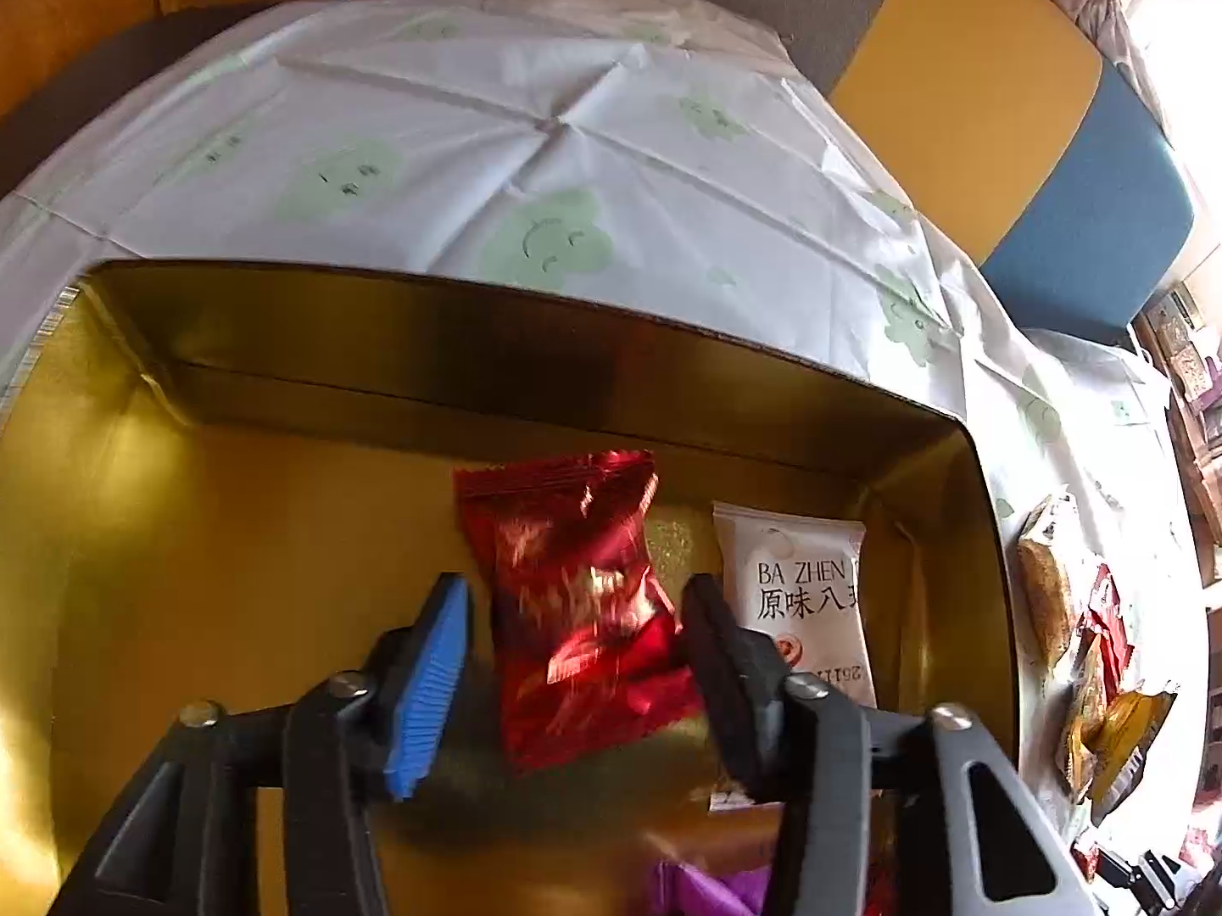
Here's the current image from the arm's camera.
Query: Suppose someone at the camera is told the red foil packet at pixel <571, 533> is leftward of the white packet at pixel <800, 592>. Were they told the truth?
Result: yes
Query: Hooking the box at pixel <206, 575> and towing it leftward across the picture would take it which way, toward the centre or away from the centre?
Result: away from the centre
Query: If the white packet at pixel <800, 592> tows the red foil packet at pixel <571, 533> behind it, which way is the pair heading in the image, right or left?
Result: right
